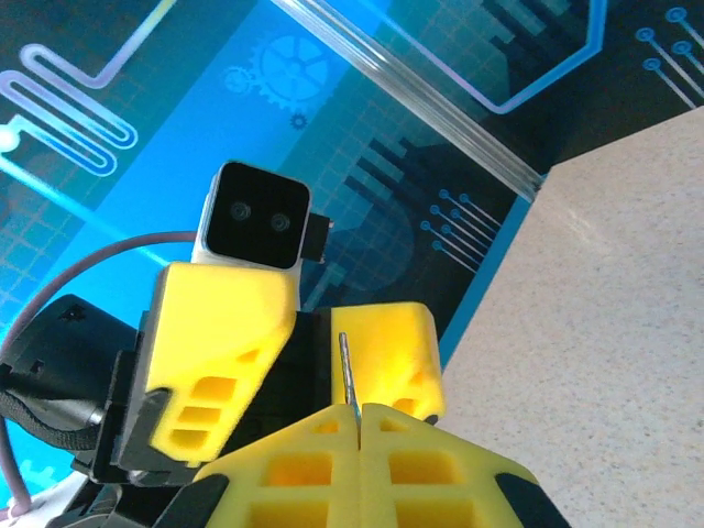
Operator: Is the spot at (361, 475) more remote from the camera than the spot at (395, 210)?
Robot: no
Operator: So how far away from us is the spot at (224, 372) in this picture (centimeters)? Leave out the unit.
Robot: 9.8
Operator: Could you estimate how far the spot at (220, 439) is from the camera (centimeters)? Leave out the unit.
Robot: 11.8
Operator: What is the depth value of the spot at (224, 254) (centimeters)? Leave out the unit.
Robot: 17.8
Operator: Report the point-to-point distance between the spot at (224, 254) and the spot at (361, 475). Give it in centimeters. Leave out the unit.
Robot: 13.2
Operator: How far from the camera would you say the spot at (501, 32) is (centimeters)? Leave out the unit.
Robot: 61.9
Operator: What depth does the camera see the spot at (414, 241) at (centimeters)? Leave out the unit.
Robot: 80.1
